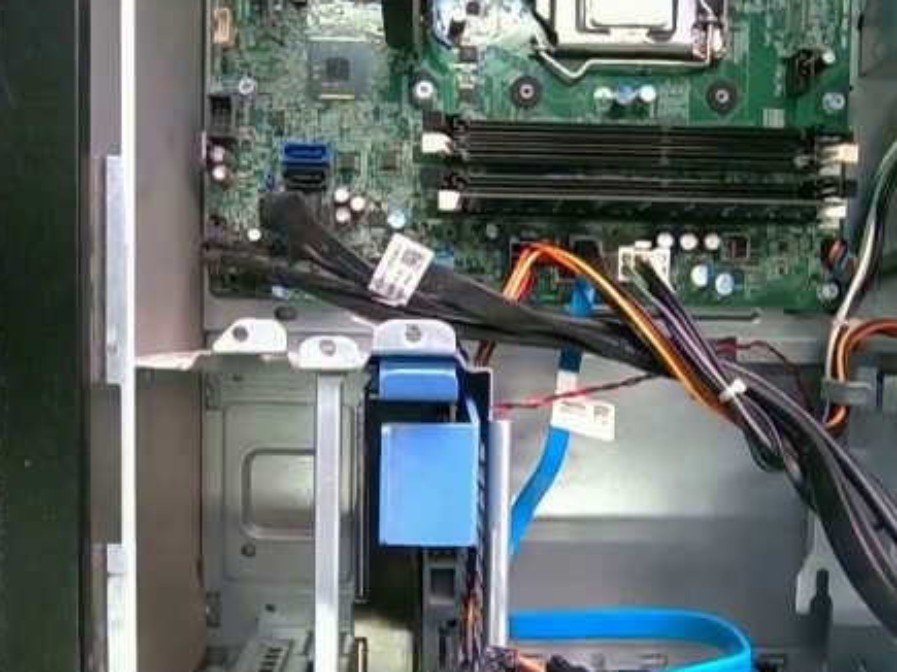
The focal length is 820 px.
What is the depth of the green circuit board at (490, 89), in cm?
31.0
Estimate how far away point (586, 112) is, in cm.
30.8
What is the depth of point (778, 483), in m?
0.337
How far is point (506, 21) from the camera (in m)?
0.306
